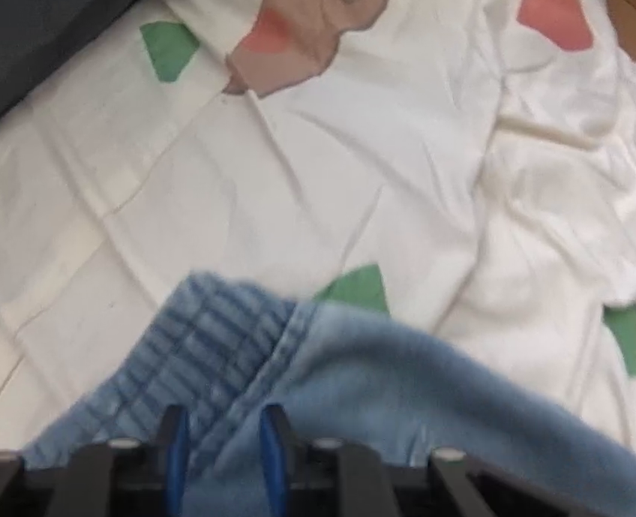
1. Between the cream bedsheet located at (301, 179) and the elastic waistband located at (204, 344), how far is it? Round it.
Looks like 5 inches.
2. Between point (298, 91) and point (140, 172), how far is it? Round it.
Looks like 3 inches.
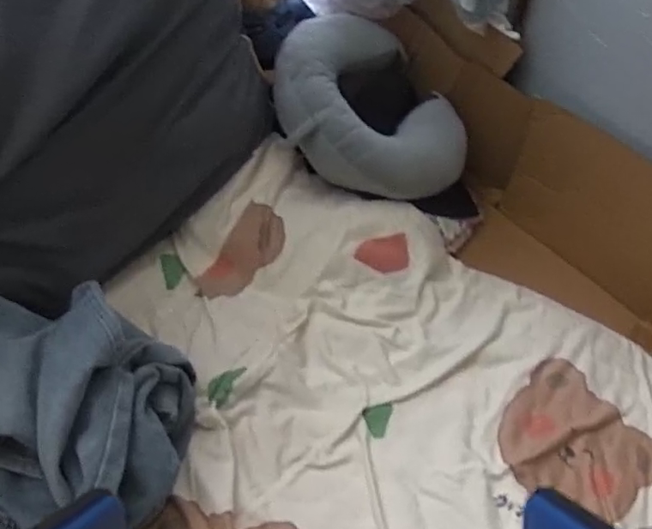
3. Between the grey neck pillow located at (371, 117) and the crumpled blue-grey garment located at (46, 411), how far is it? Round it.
Looks like 22 inches.
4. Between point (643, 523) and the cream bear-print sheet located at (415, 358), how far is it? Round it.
Looks like 14 inches.
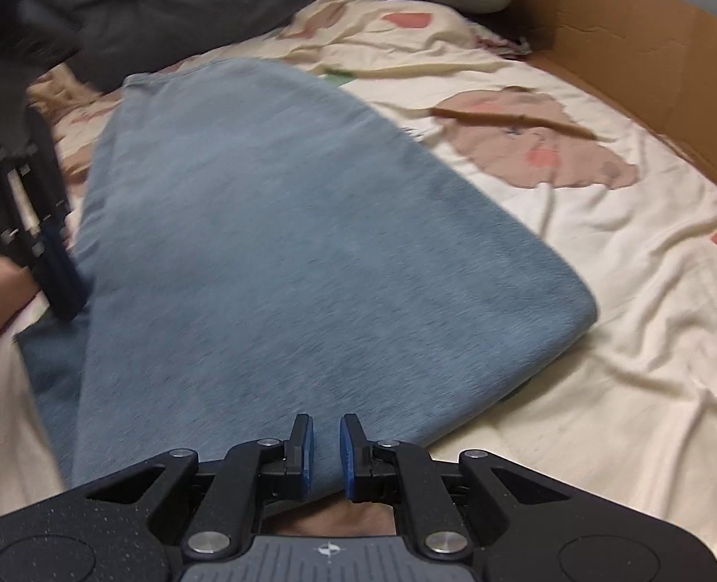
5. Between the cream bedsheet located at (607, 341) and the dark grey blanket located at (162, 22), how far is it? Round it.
Looks like 35 inches.
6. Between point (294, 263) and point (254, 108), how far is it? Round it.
Looks like 9 inches.
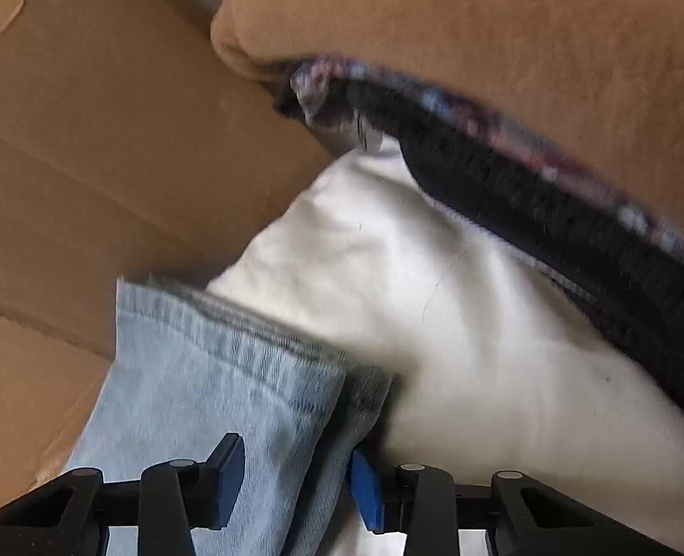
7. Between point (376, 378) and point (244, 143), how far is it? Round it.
Looks like 7 inches.
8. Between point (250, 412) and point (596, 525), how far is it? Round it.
Looks like 6 inches.
